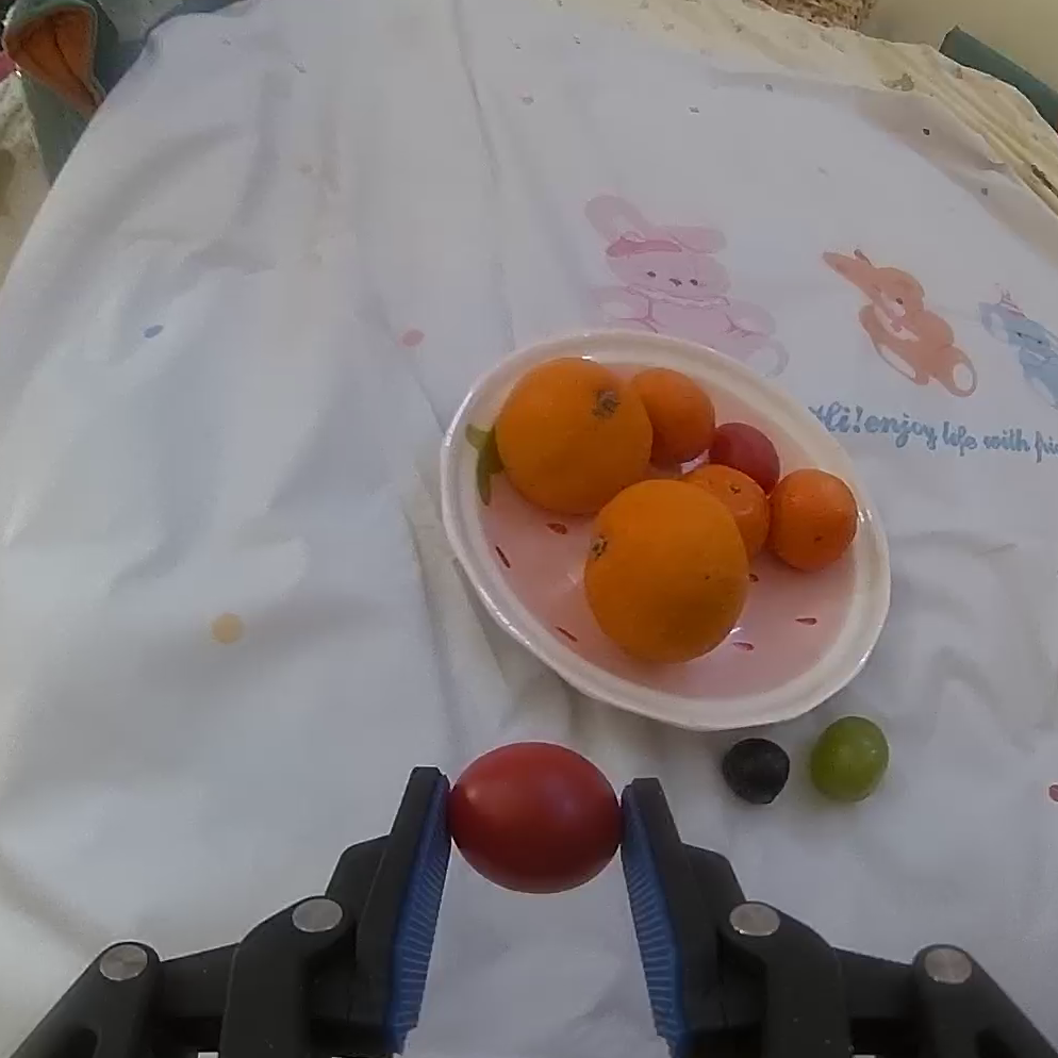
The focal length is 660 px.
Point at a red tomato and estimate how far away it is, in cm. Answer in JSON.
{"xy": [531, 812], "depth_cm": 11.0}
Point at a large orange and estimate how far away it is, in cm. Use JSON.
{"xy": [667, 558], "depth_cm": 20.9}
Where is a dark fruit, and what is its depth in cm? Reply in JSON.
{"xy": [756, 770], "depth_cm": 22.5}
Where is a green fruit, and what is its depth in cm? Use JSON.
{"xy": [850, 755], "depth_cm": 22.3}
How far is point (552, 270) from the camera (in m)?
0.33
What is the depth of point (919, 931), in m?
0.21
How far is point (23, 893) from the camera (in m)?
0.16
